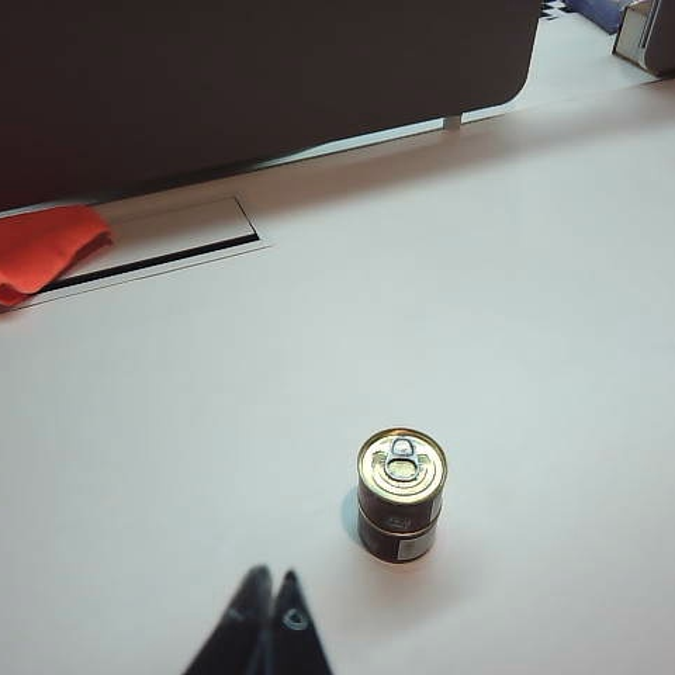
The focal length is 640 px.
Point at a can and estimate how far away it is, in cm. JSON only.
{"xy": [401, 463], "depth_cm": 38.7}
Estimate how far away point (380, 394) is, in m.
0.517
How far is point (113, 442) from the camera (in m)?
0.486
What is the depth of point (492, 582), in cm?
40.4
